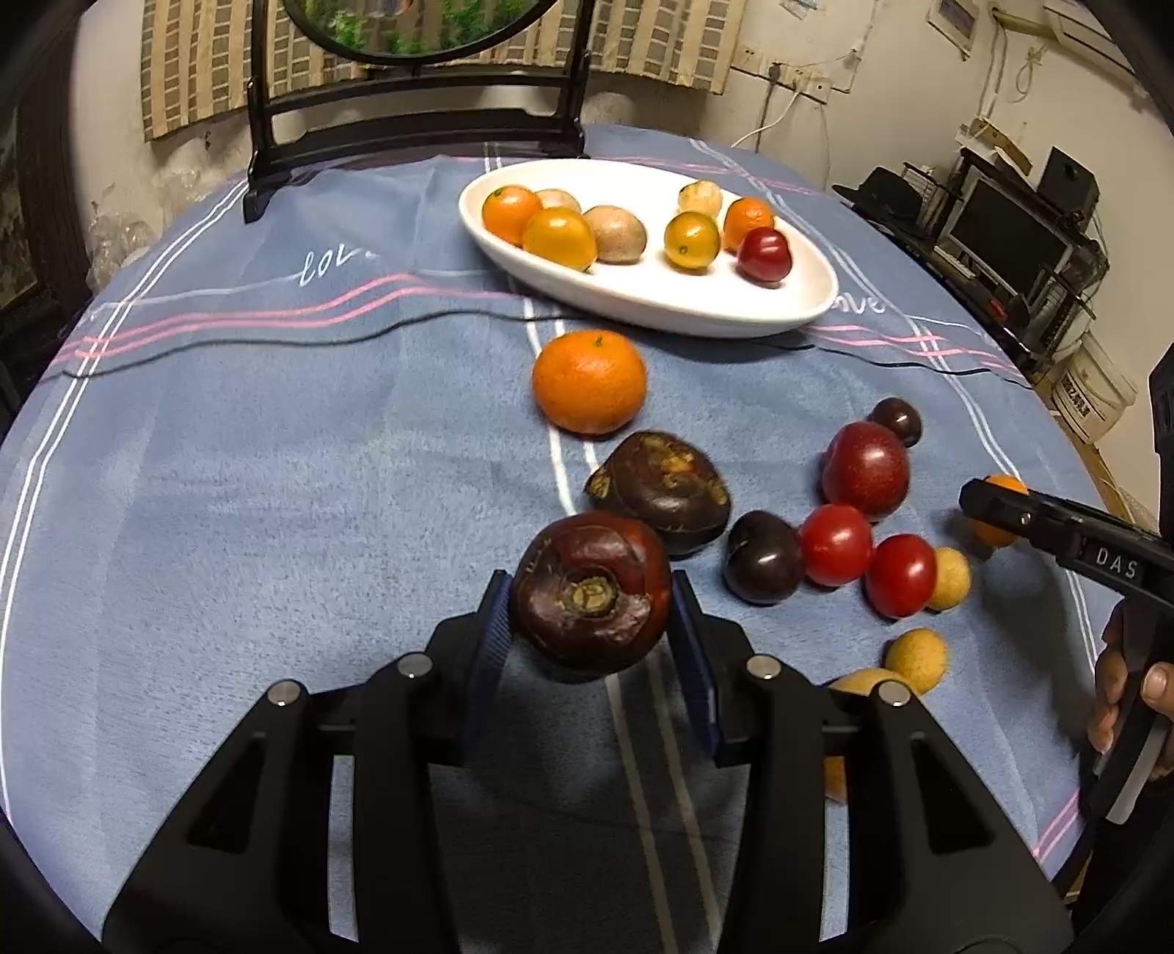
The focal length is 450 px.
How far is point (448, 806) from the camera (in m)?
0.090
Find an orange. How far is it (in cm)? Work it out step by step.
Location: (588, 379)
Opposite edges: (532, 382), (646, 382)
Size in pixels = 646 - 532 = 114 px
True size ≈ 4.3 cm
Depth = focal length * true size / size in pixels = 450 * 4.3 / 114 = 17.0 cm
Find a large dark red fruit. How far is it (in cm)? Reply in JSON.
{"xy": [866, 461], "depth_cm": 15.0}
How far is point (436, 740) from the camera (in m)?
0.061
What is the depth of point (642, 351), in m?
0.204
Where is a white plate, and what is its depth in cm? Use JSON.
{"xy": [605, 296], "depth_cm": 18.7}
